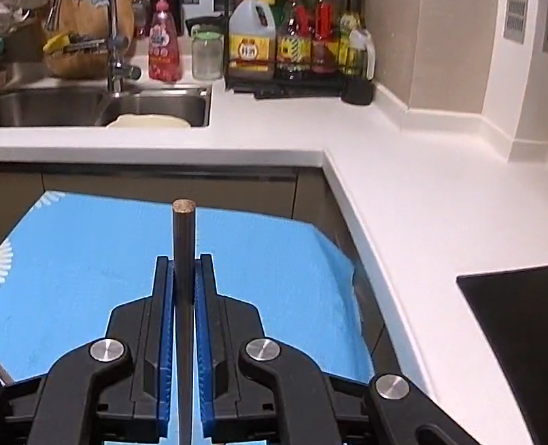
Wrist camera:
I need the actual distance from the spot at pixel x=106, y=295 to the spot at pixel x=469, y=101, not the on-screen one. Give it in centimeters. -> Roughly 88.2 cm.
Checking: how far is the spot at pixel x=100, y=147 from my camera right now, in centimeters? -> Looks like 75.0 cm.
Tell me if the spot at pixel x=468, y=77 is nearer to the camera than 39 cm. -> No
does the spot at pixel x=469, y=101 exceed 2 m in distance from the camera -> No
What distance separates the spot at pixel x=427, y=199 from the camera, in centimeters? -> Close to 67.0 cm.
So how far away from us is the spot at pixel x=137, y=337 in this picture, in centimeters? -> It's roughly 8.6 cm from the lens.
